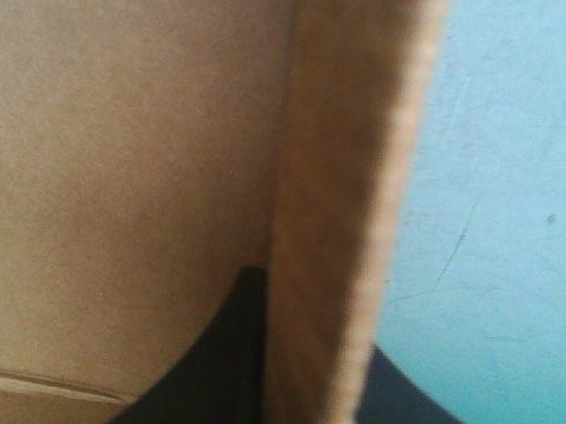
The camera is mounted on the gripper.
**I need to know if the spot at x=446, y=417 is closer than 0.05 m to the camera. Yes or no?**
no

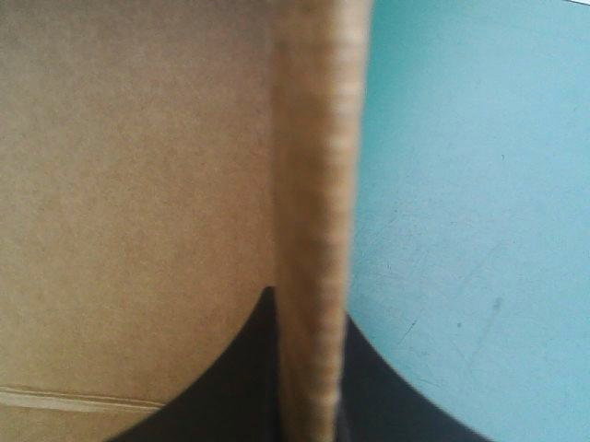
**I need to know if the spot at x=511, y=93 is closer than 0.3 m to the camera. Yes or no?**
no

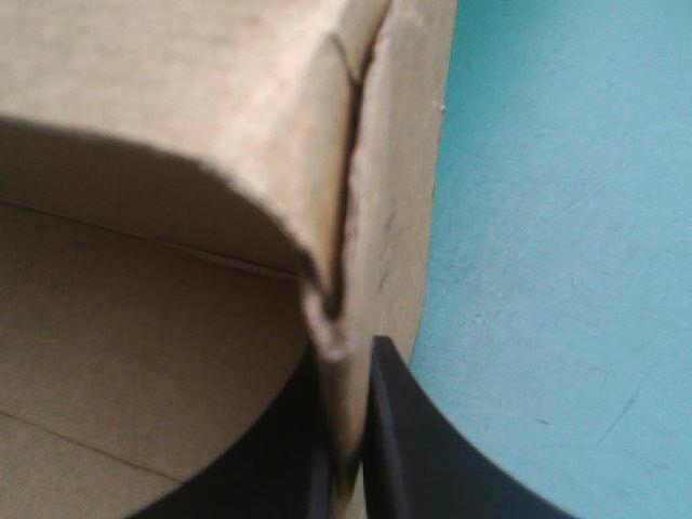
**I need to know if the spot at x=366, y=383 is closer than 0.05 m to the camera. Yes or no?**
no

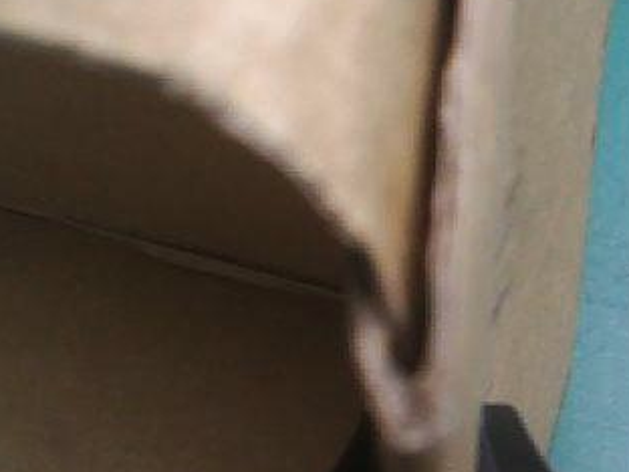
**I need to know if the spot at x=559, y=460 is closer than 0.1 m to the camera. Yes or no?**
no

